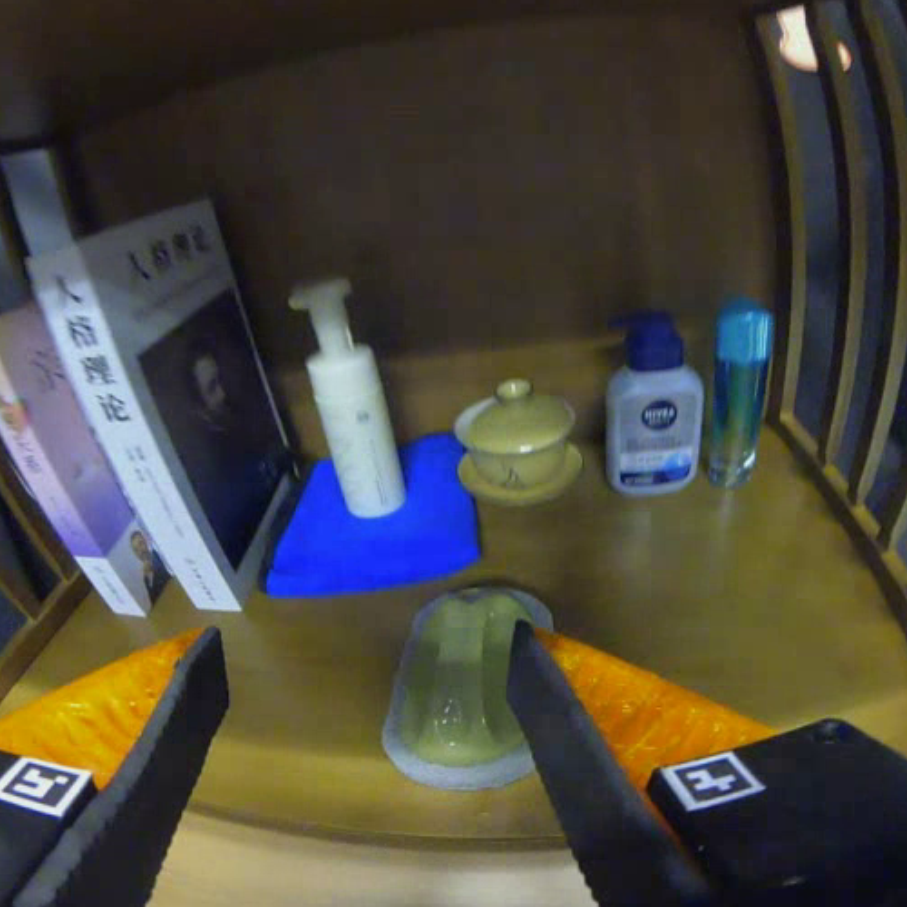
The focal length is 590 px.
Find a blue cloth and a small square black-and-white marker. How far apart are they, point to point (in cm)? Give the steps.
Blue cloth: pixel (340, 555), depth ≈ 35.3 cm
Small square black-and-white marker: pixel (711, 782), depth ≈ 5.8 cm
Difference in the image plane ≈ 8.2 cm
Depth difference = 35.3 - 5.8 = 29.5 cm
Straight-line distance = sqrt(difference in the image plane^2 + depth difference^2) = sqrt(8.2^2 + 29.5^2) = 30.6 cm
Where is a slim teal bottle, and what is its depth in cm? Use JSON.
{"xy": [744, 323], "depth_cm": 29.8}
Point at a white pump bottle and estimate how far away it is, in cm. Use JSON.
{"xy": [349, 392], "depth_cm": 36.1}
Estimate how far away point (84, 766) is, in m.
0.072
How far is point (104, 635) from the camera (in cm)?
34.0
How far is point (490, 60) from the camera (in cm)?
33.3
